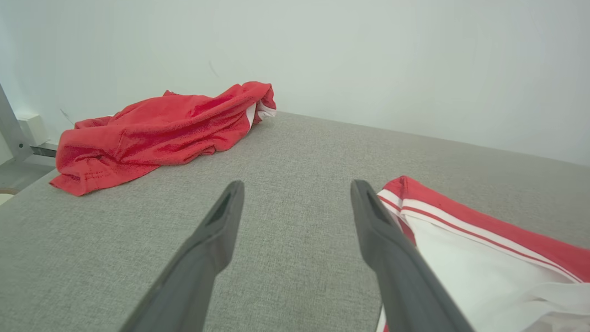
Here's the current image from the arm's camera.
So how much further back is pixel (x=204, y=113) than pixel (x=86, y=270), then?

12.2 cm.

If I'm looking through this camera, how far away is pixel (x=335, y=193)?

27.5 cm.

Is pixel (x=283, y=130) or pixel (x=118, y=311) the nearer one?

Pixel (x=118, y=311).

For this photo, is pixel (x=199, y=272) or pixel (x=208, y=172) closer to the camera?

Pixel (x=199, y=272).

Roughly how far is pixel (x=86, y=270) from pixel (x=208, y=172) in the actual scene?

13.7 cm.

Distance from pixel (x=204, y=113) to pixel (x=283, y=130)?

12.4 cm.

